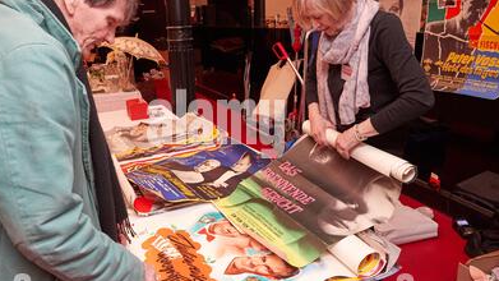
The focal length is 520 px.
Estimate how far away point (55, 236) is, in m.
1.08
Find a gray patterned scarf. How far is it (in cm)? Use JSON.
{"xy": [349, 63], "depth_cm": 184.0}
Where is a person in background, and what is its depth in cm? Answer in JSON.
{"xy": [357, 65], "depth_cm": 182.0}
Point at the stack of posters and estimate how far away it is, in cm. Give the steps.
Location: (245, 267)
Edge pixels: (128, 247), (393, 272)
Span in the image = sqrt((393 - 128)^2 + (272 - 247)^2) = 266 px
Real span: about 67.1 cm
Distance = focal length * real span / span in the image = 520 * 67.1 / 266 = 131.2 cm
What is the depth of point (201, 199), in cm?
163.7
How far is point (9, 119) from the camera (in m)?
1.04
